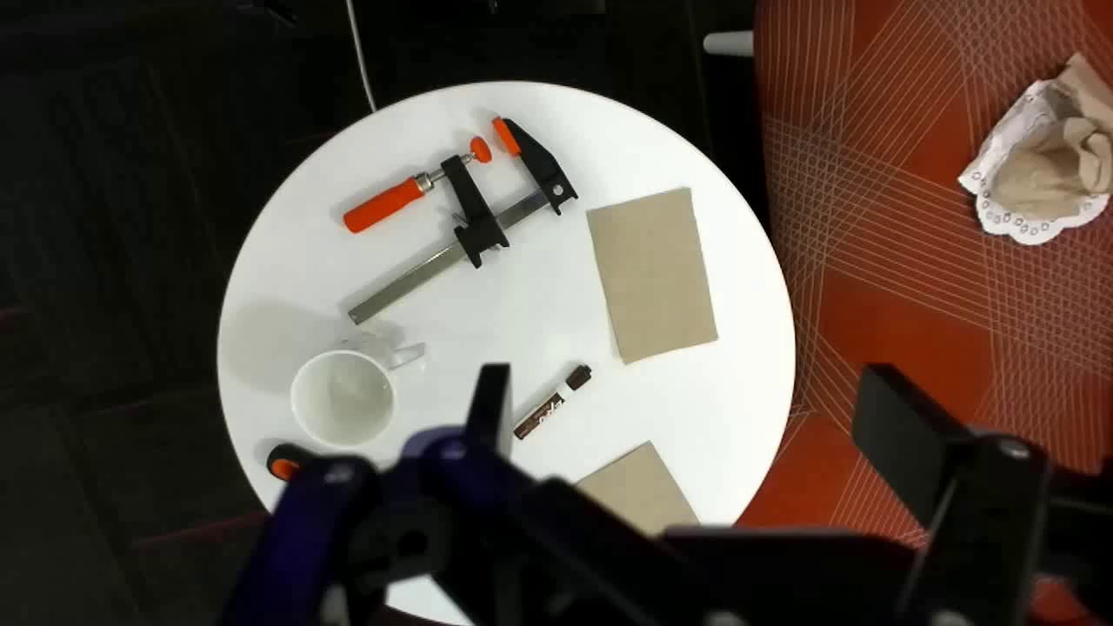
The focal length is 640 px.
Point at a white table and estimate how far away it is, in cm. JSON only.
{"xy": [540, 300], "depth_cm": 65.8}
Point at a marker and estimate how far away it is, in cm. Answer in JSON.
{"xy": [551, 402], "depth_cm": 67.5}
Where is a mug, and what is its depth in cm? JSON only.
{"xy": [344, 400], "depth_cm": 62.5}
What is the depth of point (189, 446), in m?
1.443
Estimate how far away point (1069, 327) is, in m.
1.040
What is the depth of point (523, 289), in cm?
65.3
